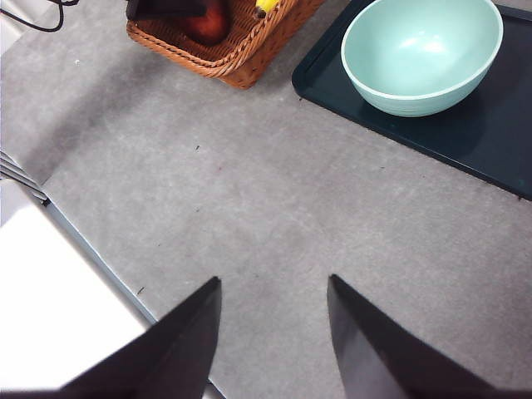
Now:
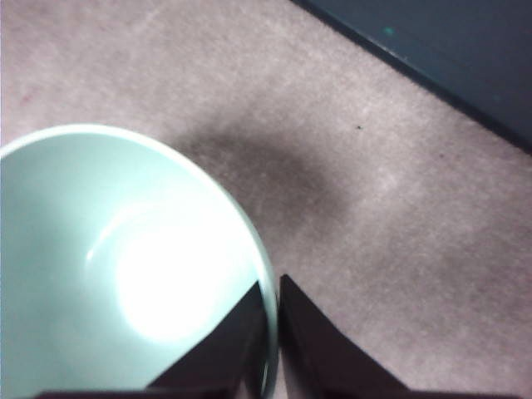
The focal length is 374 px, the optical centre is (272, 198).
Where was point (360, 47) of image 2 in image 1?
[381, 135]
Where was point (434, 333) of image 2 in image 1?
[427, 259]
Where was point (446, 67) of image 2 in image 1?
[421, 139]
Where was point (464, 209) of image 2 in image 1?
[437, 199]
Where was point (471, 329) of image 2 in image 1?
[447, 255]
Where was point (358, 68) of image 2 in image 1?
[380, 143]
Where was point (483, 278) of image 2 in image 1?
[450, 230]
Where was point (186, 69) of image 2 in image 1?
[298, 149]
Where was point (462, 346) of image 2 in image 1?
[443, 264]
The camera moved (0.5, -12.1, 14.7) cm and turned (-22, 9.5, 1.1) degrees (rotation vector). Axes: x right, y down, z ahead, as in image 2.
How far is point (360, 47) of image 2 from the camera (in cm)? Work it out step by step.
Match in image 1: (381, 135)
Lens distortion: small
Corrected for the turn = (381, 135) rotated by (22, -9.5, -1.1) degrees = (324, -28)
Shift in y = -28 − 47 = -75 px
Pixels from centre = -28 − 198 = -226 px
Depth = (focal length × move down − pixels from centre × move ahead) / shift = (374 × (-12.1) − (-226) × 14.7) / (-75) = (-4525.4 − (-3322.2)) / (-75) = -1203.2 / (-75) = 16.0 cm
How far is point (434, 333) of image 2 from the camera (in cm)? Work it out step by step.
Match in image 1: (427, 259)
Lens distortion: small
Corrected for the turn = (427, 259) rotated by (22, -9.5, -1.1) degrees = (359, 111)
Shift in y = 111 − 333 = -222 px
Pixels from centre = 111 − 198 = -87 px
Depth = (focal length × move down − pixels from centre × move ahead) / shift = (374 × (-12.1) − (-87) × 14.7) / (-222) = (-4525.4 − (-1278.9)) / (-222) = -3246.5 / (-222) = 14.6 cm
